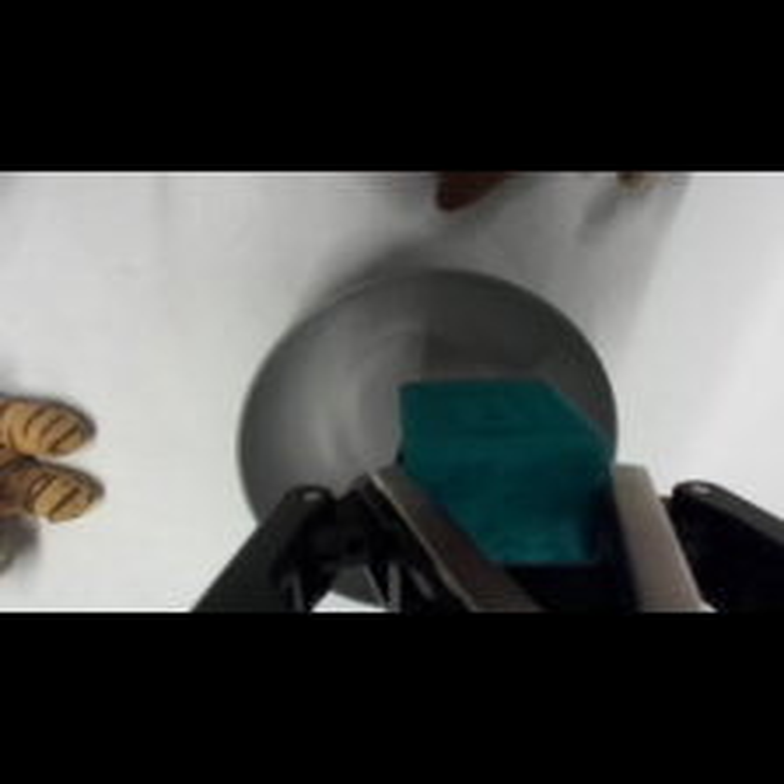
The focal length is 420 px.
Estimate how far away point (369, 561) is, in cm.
10.6
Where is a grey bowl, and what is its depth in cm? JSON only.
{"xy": [334, 376], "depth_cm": 22.6}
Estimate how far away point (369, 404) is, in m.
0.238
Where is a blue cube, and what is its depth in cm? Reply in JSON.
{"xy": [509, 463], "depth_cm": 10.9}
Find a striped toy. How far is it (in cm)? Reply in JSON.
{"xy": [50, 495], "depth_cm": 23.4}
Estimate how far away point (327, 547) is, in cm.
10.5
